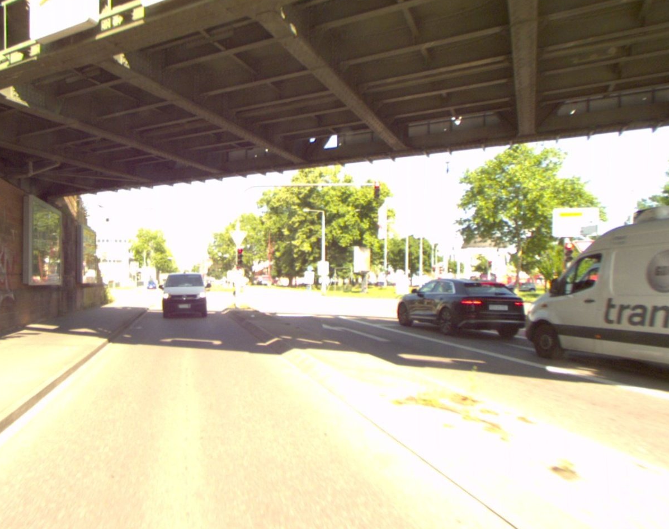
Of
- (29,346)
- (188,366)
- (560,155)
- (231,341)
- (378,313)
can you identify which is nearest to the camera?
(188,366)

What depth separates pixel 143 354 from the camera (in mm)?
10635

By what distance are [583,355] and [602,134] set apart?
5.73 m

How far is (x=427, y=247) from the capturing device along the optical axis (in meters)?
81.8

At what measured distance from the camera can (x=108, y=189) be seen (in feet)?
60.0

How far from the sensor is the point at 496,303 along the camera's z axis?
1496 centimetres

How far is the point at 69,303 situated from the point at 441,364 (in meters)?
16.0

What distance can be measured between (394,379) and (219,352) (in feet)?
16.1

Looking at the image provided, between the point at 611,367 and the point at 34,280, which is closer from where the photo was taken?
the point at 611,367

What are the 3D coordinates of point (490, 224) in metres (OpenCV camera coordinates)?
(12.94, -3.44, 50.59)

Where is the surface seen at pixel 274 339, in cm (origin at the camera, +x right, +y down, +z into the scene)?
(-158, 183, 1241)

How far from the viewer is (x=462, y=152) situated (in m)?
14.6

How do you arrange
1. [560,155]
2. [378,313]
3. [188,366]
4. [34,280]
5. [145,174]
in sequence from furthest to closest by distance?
[560,155], [378,313], [145,174], [34,280], [188,366]

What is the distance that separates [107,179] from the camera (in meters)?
16.5

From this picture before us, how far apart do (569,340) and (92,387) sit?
8736 mm

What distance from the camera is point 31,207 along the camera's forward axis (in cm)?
1389

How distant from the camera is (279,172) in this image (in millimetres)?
16216

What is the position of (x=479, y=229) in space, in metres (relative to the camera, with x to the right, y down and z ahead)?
(12.35, -3.18, 52.05)

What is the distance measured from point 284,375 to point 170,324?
34.0ft

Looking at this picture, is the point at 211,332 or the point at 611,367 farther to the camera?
the point at 211,332

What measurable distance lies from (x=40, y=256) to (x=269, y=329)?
796cm

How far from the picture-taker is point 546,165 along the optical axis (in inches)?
1903
